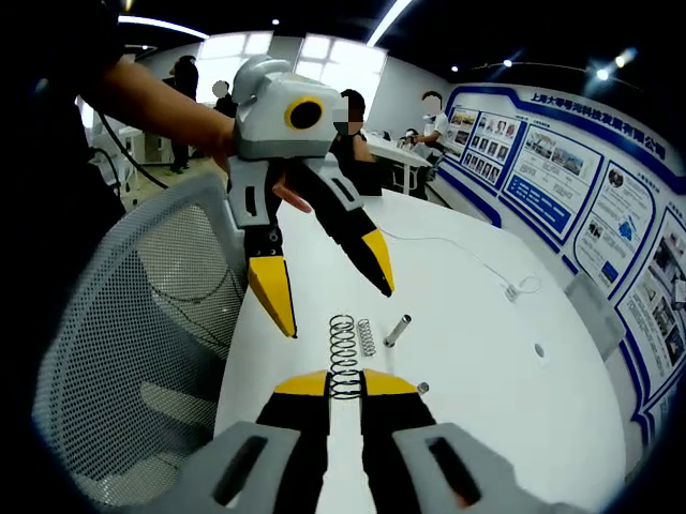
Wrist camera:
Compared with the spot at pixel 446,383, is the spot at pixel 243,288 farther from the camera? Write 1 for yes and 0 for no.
1
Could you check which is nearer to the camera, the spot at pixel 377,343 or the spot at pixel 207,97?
the spot at pixel 377,343
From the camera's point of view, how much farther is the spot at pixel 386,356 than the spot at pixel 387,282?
about 12.0 cm
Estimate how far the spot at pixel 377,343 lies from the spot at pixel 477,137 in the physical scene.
about 379.0 cm
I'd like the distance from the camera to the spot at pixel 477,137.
about 270.7 cm
